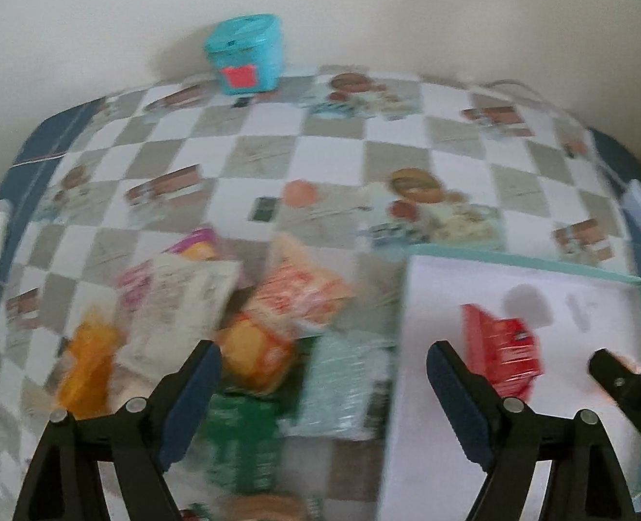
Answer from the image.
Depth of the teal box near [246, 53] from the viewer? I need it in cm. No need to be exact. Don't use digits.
twenty-six centimetres
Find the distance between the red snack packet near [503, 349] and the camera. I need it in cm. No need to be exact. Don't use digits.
fourteen centimetres
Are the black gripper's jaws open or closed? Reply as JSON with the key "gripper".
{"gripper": "open"}
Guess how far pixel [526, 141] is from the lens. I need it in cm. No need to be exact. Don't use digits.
twenty-eight centimetres
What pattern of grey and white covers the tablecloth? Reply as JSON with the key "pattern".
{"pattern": "checkered"}
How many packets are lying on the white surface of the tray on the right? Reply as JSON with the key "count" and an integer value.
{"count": 1}
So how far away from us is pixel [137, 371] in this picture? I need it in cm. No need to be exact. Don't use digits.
fifteen centimetres
